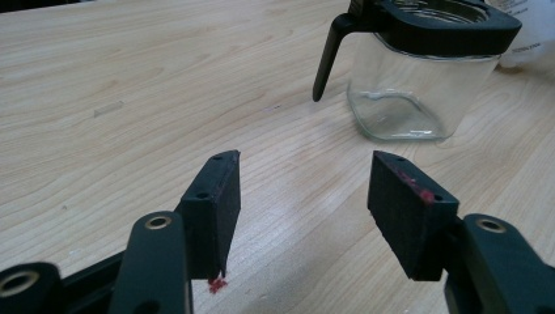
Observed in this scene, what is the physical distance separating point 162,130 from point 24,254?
0.338 ft

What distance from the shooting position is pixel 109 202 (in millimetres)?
157

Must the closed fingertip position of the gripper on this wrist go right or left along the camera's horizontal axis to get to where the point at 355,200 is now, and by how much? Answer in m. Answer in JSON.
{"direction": "right", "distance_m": 0.036}

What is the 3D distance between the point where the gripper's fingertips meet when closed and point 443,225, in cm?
5.4

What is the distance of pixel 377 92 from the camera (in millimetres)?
189

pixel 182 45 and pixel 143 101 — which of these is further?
pixel 182 45

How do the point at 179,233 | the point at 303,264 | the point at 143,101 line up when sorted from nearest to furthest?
the point at 179,233
the point at 303,264
the point at 143,101

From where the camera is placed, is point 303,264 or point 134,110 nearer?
point 303,264

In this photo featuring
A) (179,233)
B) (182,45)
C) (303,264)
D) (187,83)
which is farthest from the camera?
(182,45)

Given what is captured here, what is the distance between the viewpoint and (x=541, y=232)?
6.13 inches

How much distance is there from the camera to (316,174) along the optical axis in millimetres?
179

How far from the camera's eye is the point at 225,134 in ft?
0.67

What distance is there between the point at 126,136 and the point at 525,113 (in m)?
0.32

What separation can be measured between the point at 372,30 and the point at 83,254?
19.6 centimetres

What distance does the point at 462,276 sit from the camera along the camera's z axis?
0.208ft

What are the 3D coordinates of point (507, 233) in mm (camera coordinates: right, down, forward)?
(50, 16, 61)

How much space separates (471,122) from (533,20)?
157 millimetres

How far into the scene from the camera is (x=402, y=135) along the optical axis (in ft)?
0.65

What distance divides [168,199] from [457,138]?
20.8 cm

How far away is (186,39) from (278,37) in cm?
10.4

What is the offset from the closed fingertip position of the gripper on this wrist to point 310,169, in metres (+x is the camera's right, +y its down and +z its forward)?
(0.011, 0.001, 0.070)

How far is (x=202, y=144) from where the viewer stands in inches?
7.65

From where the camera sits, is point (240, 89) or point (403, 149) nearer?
point (403, 149)

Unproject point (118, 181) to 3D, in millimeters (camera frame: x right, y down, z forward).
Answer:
(-96, 13, 168)

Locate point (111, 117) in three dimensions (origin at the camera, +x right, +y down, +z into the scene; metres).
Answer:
(-0.126, -0.031, 0.211)

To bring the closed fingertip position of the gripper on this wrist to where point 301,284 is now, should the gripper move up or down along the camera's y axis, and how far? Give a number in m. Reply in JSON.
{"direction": "down", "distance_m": 0.053}

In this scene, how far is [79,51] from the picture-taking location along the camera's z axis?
28.3 centimetres
